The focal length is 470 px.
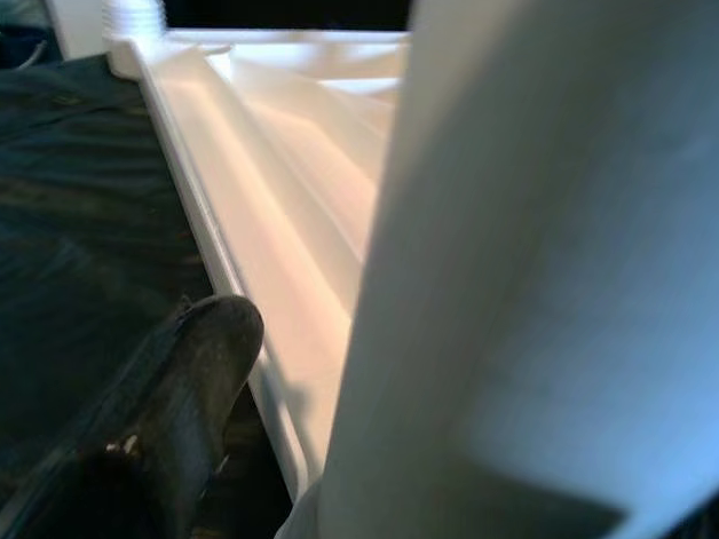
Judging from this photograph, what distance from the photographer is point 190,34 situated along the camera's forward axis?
405 millimetres

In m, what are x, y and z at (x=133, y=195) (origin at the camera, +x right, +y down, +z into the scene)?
(-0.123, -0.041, 0.251)

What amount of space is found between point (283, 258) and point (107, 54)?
378 millimetres

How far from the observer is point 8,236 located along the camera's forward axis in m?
0.211

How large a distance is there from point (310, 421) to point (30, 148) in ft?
0.873

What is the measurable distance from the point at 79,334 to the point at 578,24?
18.3 cm

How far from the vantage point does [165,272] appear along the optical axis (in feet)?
0.677

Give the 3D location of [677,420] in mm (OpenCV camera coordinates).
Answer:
(34, 16, 49)

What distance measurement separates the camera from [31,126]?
29.9 cm

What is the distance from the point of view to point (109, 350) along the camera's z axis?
16.9 centimetres

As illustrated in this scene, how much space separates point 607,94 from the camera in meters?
0.060

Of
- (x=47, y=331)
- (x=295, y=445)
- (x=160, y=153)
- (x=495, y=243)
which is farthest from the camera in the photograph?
(x=160, y=153)

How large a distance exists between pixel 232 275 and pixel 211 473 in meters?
0.106

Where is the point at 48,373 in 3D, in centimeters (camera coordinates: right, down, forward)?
(-10.6, 3.6, 15.7)

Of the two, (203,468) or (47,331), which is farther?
(47,331)

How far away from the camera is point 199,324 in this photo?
0.253 ft

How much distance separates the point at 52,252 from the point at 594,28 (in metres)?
0.224

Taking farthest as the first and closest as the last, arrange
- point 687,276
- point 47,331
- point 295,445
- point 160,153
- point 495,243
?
point 160,153 > point 47,331 > point 295,445 > point 495,243 > point 687,276

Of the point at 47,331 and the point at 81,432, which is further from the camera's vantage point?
the point at 47,331

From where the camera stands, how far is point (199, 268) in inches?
8.29

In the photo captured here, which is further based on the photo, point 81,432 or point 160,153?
point 160,153

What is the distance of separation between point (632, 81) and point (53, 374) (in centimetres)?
18.1

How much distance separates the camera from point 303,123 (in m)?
0.304
